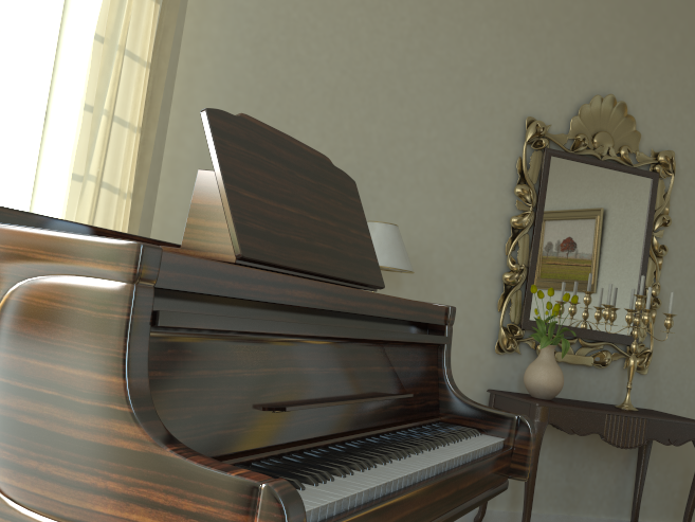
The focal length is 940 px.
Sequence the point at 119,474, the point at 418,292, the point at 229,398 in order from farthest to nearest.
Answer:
the point at 418,292 → the point at 229,398 → the point at 119,474

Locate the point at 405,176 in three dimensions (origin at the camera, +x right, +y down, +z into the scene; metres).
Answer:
(0.32, -0.46, 5.16)

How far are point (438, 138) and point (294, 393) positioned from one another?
3.78 m

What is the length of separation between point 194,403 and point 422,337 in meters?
1.02

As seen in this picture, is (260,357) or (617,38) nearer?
(260,357)

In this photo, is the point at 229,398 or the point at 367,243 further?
the point at 367,243

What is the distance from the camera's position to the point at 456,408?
244 cm

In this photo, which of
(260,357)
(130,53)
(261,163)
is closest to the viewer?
(260,357)

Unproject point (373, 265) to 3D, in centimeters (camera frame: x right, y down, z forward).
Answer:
(6, 1, 213)

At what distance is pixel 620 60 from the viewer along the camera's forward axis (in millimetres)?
5723

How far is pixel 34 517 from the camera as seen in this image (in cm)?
114

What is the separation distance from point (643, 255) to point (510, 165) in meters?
1.03

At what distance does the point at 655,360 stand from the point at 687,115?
152cm

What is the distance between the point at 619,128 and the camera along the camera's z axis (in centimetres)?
571

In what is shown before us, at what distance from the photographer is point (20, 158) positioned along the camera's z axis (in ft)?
13.5

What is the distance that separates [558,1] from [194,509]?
5.02m

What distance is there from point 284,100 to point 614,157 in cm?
207

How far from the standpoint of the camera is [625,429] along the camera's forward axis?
511 centimetres

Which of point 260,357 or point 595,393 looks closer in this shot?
point 260,357

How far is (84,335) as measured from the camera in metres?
1.14

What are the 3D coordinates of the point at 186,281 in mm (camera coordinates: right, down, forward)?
(-215, 27, 1242)

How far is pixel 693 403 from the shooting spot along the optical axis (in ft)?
19.6

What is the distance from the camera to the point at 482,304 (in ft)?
17.6
